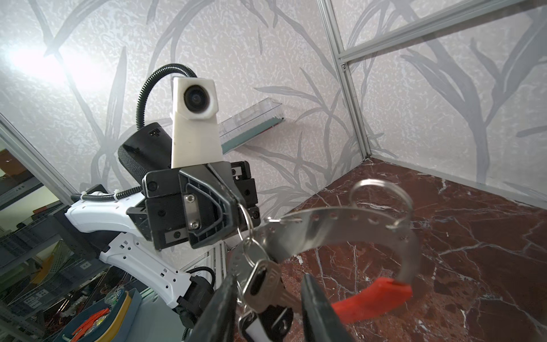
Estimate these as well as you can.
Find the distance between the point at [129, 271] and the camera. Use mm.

around 412 millimeters

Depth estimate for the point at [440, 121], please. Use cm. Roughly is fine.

around 53 centimeters

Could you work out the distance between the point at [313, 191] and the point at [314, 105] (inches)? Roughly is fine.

around 14 inches

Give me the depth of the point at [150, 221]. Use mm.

around 163 millimeters

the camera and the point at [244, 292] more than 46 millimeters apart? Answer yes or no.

yes

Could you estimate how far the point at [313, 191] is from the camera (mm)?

around 875 millimeters

